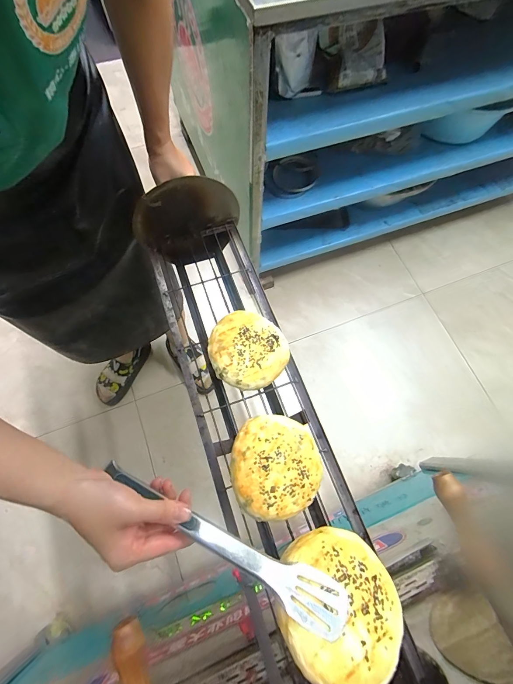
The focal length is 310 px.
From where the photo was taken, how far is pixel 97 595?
905mm

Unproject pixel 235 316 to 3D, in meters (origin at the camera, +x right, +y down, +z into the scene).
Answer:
(-0.031, -0.037, 0.450)

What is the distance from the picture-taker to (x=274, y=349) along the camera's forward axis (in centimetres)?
43.4

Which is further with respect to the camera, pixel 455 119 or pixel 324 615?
pixel 455 119

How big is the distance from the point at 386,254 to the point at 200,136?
2.881 feet

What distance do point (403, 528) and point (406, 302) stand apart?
36.37 inches

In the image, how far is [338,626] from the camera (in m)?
0.27

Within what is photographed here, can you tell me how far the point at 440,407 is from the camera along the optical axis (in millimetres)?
1098

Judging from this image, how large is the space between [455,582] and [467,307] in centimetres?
111.6

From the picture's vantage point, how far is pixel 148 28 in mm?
363

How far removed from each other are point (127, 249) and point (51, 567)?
98.6 centimetres

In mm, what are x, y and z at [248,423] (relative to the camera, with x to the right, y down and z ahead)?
(-10, 105, 393)

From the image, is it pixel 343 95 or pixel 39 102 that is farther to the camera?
pixel 343 95

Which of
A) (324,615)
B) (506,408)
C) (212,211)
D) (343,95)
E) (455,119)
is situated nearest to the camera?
(324,615)

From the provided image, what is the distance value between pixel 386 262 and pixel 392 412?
2.082 ft

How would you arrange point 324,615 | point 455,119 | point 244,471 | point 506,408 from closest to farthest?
1. point 324,615
2. point 244,471
3. point 455,119
4. point 506,408

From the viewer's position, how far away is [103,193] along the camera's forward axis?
47.0 cm

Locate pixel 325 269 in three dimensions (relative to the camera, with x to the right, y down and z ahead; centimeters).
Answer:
(28.8, -30.3, 127.9)

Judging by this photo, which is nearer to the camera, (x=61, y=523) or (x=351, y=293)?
(x=61, y=523)

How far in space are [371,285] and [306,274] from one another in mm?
277

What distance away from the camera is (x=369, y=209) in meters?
1.12

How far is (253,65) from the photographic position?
0.52 m

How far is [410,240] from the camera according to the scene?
137.3cm
